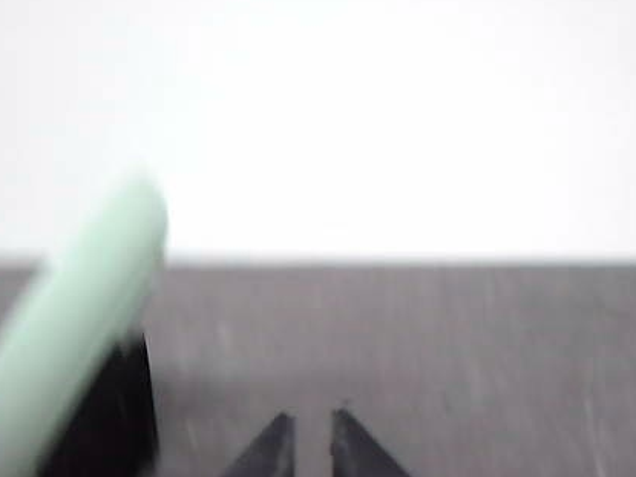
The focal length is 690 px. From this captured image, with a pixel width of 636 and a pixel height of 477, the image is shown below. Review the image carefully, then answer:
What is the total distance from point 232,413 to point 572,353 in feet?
0.890

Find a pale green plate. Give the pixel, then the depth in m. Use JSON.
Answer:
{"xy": [40, 381], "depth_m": 0.252}

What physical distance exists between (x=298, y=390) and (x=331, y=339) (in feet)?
0.285

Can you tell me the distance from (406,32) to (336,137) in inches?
4.78

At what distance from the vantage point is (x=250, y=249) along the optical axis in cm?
75.6

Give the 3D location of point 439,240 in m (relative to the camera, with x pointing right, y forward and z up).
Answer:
(0.130, 0.745, -0.002)

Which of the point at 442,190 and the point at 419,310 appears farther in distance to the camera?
the point at 442,190

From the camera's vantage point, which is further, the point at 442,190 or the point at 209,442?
the point at 442,190

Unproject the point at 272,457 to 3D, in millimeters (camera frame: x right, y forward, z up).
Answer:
(-7, 103, -33)

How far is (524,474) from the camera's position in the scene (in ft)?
1.290

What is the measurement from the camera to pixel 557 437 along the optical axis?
0.430 m

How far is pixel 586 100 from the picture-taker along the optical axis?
69.9cm

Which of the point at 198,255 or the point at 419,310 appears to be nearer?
the point at 419,310

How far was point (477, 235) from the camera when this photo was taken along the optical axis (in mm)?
741

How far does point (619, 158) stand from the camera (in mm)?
714

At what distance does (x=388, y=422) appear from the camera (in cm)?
44.8

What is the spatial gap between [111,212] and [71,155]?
492 mm

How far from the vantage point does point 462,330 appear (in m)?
0.587
